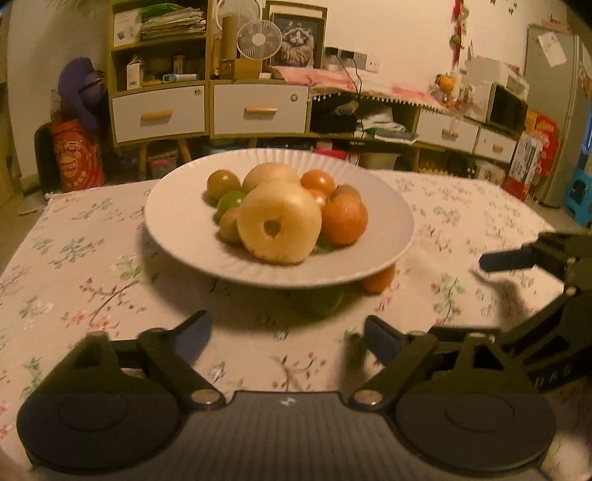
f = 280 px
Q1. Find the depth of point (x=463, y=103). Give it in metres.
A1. approx. 1.220 metres

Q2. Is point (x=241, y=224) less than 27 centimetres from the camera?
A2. yes

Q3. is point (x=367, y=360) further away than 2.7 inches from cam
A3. yes

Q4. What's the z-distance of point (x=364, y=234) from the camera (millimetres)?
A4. approx. 209 millimetres

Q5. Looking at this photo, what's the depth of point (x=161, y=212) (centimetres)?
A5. approx. 18.5 centimetres

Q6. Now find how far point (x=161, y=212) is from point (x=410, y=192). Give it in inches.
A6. approx. 11.9 inches

